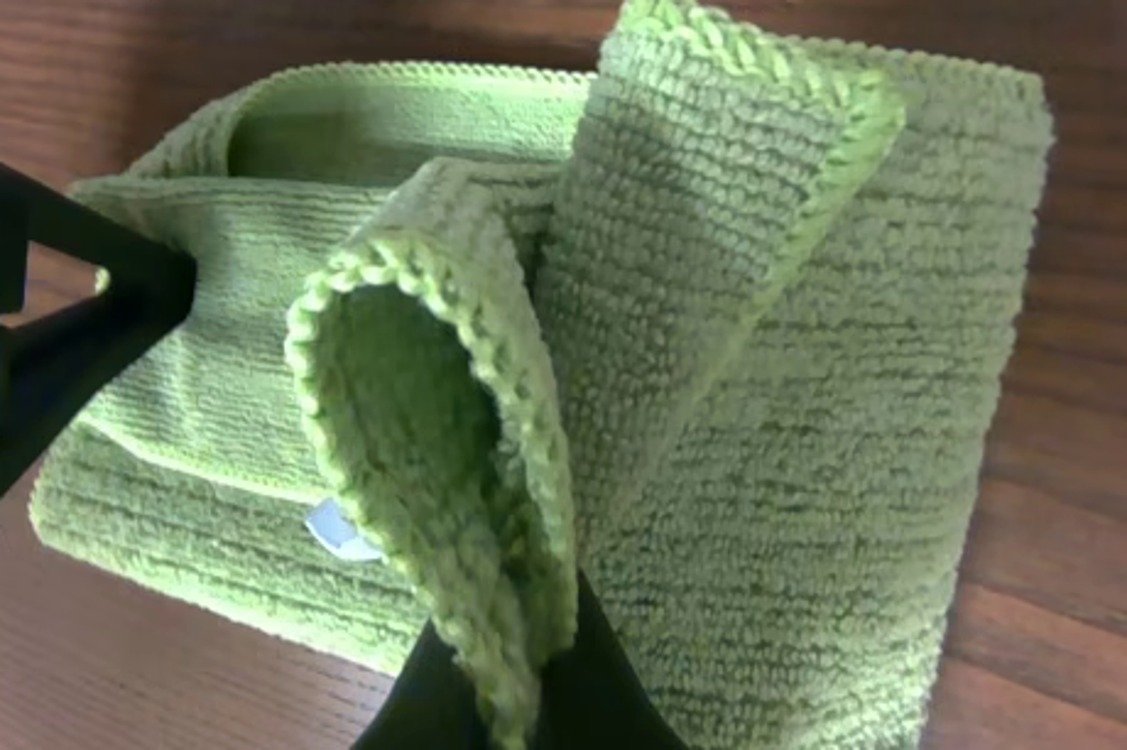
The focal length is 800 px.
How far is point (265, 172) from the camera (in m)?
0.181
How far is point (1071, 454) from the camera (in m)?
0.127
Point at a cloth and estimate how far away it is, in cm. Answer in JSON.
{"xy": [628, 363], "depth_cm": 10.0}
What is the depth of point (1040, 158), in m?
0.116
